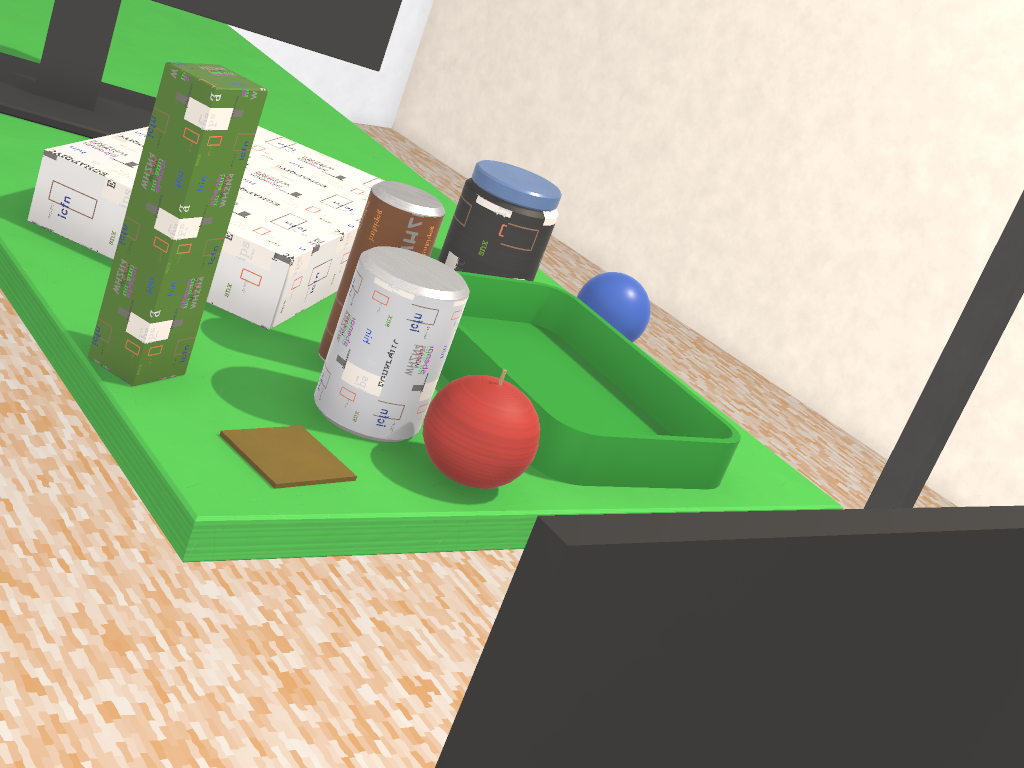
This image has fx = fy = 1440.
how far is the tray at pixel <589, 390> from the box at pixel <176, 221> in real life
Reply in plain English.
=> It comes to 1.3 ft.
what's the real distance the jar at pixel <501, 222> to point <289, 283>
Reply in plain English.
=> Roughly 0.9 ft in a straight line.
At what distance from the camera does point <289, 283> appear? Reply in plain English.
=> About 3.4 ft.
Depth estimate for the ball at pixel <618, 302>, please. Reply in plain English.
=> The ball at pixel <618, 302> sits about 4.0 ft away.
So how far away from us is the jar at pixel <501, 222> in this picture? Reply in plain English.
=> The camera is 4.1 ft from the jar at pixel <501, 222>.
